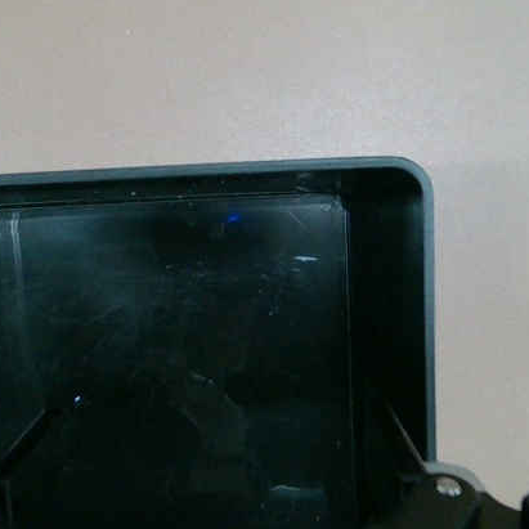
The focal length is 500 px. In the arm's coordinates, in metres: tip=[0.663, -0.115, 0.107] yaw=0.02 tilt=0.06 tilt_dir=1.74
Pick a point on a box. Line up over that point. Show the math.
Box: at (223, 169)
Going straight down, the gripper lands at: (232, 331)
Gap right in the image ≈ 0.003 m
Gap up in the image ≈ 0.081 m
Image right, in the arm's axes = (cos(yaw), sin(yaw)) = (cos(0.02), sin(0.02)) = (1.000, 0.020)
Image up, in the arm's axes = (-sin(yaw), cos(yaw)) = (-0.020, 1.000)
Move = gap right * image right + gap up * image up = 0.003 * (1.000, 0.020) + 0.081 * (-0.020, 1.000) = (0.001, 0.081) m
Goal = tip + move = (0.663, -0.115) + (0.001, 0.081) = (0.664, -0.034) m
Distance to move = sqrt(0.001^2 + 0.081^2) = 0.081 m
Already lined up (within 0.02 m)? 0.081 >= 0.02, so no
